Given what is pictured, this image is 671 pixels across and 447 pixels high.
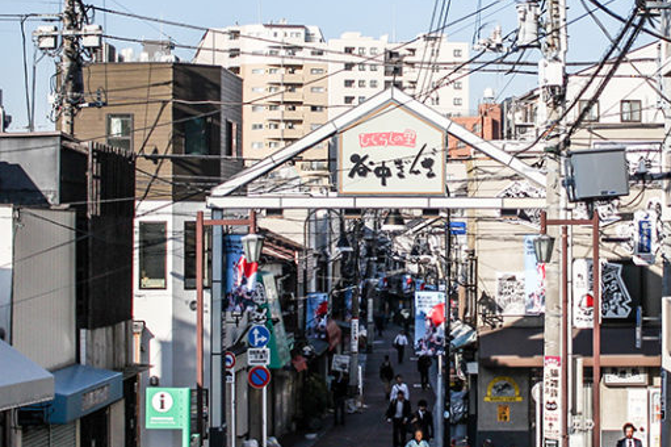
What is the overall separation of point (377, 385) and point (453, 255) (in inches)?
934

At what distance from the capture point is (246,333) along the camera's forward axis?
36759mm

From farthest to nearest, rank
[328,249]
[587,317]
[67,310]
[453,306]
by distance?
1. [328,249]
2. [453,306]
3. [587,317]
4. [67,310]

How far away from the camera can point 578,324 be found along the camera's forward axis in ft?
98.3

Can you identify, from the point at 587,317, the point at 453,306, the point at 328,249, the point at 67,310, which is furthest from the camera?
the point at 328,249

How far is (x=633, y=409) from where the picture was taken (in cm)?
3073

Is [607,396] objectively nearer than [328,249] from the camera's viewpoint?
Yes

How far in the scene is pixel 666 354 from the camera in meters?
25.2

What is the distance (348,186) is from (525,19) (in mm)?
6165

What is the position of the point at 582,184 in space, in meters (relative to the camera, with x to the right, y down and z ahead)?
(3.32, -0.52, 16.71)

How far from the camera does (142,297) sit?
34134 millimetres

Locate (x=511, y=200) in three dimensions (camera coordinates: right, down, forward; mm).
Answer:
(3447, -450, 24400)

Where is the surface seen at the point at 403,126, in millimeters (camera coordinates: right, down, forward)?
(1305, -1839, 23854)

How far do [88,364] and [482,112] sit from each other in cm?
4879

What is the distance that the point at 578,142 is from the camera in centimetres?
3552

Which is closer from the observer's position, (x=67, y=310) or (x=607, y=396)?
(x=67, y=310)

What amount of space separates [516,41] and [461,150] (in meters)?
4.89

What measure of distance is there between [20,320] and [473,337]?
17.4 meters

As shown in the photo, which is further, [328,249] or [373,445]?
[328,249]

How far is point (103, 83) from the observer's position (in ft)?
137

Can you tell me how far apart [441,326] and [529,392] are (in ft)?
9.39

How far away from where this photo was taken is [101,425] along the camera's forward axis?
943 inches

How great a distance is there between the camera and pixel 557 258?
23.6m
